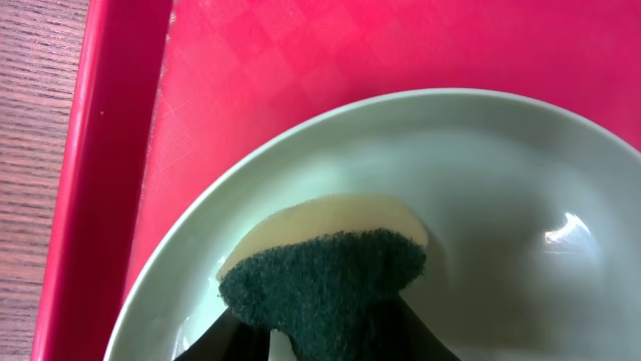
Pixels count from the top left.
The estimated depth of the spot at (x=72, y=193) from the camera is 8.2 centimeters.
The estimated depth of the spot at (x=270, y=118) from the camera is 10.1 centimeters.
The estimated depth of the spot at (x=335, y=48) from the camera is 10.2 centimeters.
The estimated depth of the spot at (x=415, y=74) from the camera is 10.5 centimeters.
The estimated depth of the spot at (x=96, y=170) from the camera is 8.7 centimeters.
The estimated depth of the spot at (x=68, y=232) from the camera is 8.3 centimeters.
